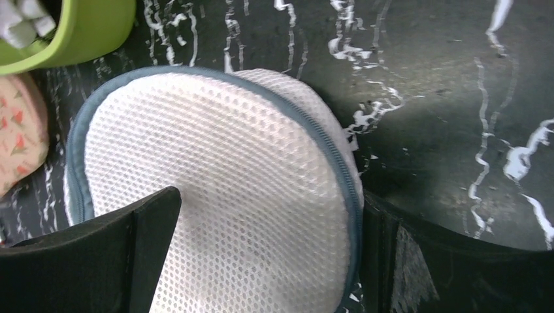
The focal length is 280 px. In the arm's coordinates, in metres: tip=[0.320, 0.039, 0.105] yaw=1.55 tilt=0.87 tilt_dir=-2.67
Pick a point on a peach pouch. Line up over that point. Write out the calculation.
Peach pouch: at (23, 115)
Where the gripper would land: (261, 191)
Gap right in the image ≈ -0.396 m
Gap up in the image ≈ 0.043 m
Image right, in the arm's axes = (cos(yaw), sin(yaw)) = (cos(1.55), sin(1.55)) = (0.021, 1.000)
Image up, in the arm's axes = (-sin(yaw), cos(yaw)) = (-1.000, 0.021)
Move = gap right × image right + gap up × image up = -0.396 × (0.021, 1.000) + 0.043 × (-1.000, 0.021) = (-0.051, -0.395) m
Target = tip + move = (0.320, 0.039) + (-0.051, -0.395) = (0.269, -0.356) m
Distance to move = √((-0.051)² + (-0.395)²) = 0.398 m
Lined up already (within 0.02 m)? 0.398 ≥ 0.02, so no
